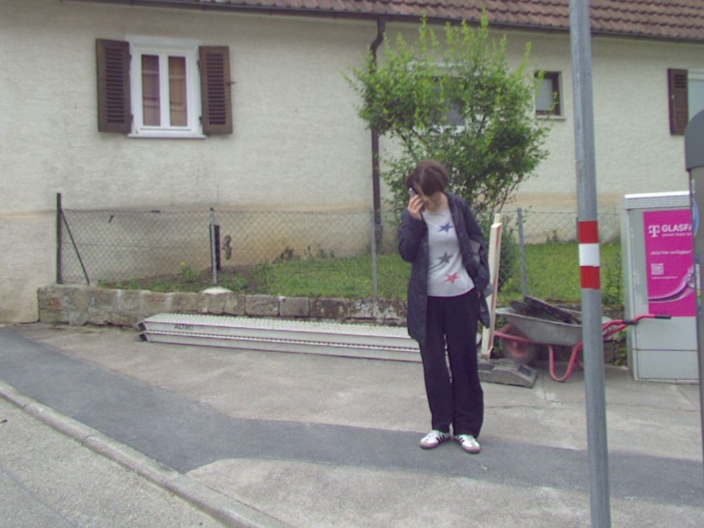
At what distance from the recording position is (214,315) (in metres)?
7.30

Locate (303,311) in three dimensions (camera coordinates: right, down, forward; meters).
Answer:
(-0.50, 0.46, 7.09)

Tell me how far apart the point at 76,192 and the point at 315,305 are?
343 centimetres

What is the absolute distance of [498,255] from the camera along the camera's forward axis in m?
4.06

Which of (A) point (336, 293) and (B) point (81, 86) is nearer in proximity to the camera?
(A) point (336, 293)

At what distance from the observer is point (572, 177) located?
11.3 metres

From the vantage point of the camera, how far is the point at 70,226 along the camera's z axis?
804 cm

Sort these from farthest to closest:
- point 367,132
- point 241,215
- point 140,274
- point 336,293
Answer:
point 367,132 > point 241,215 > point 140,274 > point 336,293

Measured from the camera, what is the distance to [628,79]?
39.1 ft

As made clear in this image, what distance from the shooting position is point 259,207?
30.0 ft

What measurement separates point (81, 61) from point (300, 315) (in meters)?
4.15

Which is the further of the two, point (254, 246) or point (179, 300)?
point (254, 246)

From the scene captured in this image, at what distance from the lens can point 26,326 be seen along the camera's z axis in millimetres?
7760

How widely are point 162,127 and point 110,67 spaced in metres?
0.95

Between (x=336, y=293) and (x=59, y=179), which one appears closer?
(x=336, y=293)

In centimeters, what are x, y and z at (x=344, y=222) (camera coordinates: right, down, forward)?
(-11, -55, 967)

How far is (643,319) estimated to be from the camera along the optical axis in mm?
6115

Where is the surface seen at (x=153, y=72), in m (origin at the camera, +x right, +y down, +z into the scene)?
(-2.61, -2.43, 8.91)

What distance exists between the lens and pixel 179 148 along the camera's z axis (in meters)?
8.73

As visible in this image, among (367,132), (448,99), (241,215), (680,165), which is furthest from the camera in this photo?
(680,165)

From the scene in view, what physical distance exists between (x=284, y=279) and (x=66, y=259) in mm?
2611

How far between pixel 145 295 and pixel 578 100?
7.64 m

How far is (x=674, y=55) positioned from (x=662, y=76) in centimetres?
45
